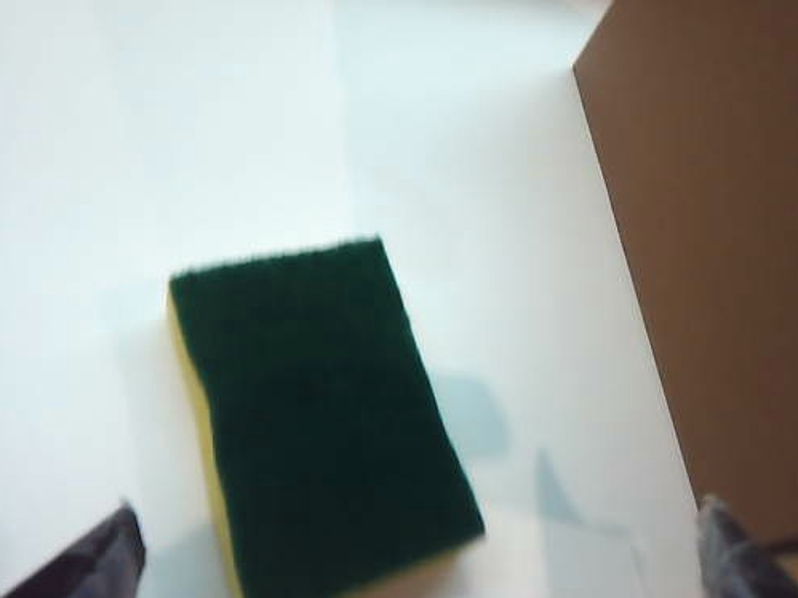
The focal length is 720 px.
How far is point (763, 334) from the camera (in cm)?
24.7
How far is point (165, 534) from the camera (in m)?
0.210
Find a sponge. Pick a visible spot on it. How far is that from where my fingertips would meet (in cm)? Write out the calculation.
Where the fingertips would meet: at (419, 535), depth ≈ 9.5 cm
Sponge: at (339, 486), depth ≈ 20.8 cm
Forward = object depth - fingertip depth = 20.8 - 9.5 = 11.3 cm
Right of the fingertips ≈ -3.4 cm
Down from the fingertips ≈ 3.1 cm
Straight-line distance = √(forward² + right² + down²) = √(11.3² + (-3.4)² + 3.1²) = 12.2 cm
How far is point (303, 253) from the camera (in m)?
0.238
